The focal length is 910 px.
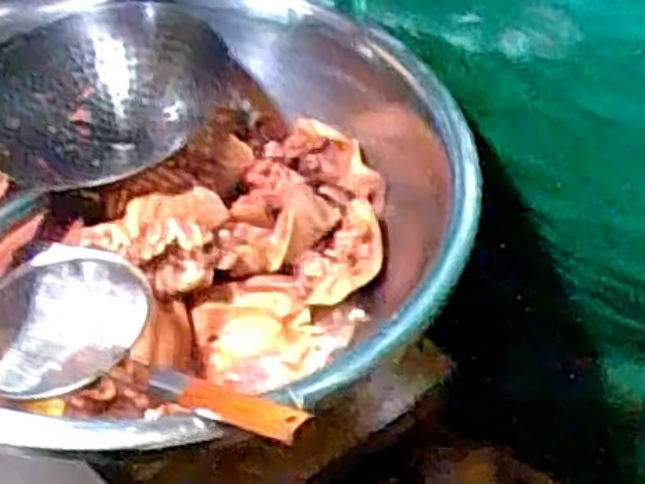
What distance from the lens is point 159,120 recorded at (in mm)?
1167

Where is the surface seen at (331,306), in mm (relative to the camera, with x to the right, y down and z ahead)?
(10, 73, 1034)

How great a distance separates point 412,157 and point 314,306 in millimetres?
267

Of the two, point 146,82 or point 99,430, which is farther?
point 146,82

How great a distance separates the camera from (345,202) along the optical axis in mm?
1078

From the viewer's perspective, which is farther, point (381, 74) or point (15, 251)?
point (381, 74)

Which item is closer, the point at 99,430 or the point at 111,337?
the point at 99,430

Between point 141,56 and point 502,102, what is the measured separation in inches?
18.56

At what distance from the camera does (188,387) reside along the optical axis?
2.338 feet

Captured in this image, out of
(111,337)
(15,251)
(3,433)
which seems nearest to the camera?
(3,433)

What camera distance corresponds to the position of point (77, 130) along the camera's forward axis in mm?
1147

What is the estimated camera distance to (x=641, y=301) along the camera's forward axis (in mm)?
1032

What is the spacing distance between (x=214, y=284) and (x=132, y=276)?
0.087m

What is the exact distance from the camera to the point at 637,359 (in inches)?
43.47

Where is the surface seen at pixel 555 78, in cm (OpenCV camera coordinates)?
(25.3, -17.8, 98.6)

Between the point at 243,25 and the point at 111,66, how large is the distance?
0.591ft

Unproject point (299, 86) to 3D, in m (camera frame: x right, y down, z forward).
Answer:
(-0.029, -0.199, 1.171)

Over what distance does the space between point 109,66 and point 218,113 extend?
163mm

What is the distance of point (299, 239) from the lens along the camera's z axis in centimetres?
102.4

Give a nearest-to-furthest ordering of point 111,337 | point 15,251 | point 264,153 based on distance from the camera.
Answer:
point 111,337 < point 15,251 < point 264,153

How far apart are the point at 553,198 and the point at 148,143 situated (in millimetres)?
499

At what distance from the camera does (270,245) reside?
97.8 cm

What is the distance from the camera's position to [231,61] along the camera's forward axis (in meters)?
1.192
